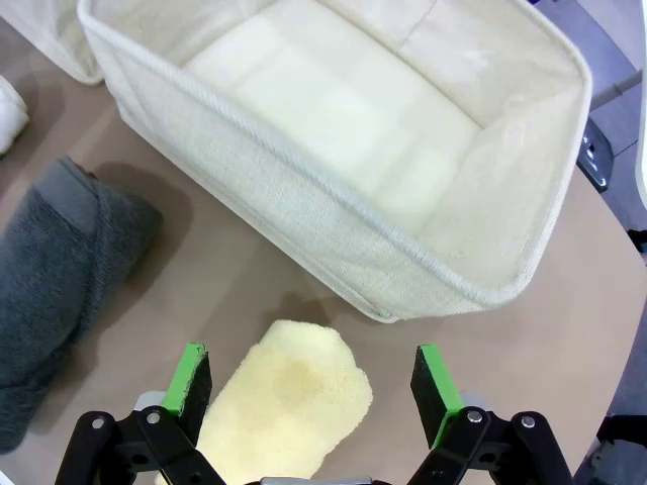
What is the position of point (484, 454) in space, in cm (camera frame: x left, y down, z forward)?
(-4.6, 5.9, 8.7)

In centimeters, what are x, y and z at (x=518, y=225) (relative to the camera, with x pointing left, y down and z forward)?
(-10.3, -1.3, 17.6)

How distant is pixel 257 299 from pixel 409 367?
0.415 ft

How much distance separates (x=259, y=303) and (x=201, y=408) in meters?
0.143

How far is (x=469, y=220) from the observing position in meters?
0.226

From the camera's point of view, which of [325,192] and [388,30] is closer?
[325,192]

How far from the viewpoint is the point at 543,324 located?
0.299 metres

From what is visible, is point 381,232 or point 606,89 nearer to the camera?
point 381,232

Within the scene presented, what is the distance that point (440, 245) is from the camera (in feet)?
0.781

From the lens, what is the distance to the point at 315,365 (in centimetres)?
18.3

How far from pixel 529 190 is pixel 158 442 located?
0.211 meters

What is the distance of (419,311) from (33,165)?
31.0 centimetres

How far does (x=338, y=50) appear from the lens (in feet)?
0.943

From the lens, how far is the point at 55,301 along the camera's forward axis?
0.169 m

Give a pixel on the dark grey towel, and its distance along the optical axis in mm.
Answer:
(61,283), 169 mm

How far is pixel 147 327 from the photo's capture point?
0.768ft

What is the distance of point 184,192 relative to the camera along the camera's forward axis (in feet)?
0.820
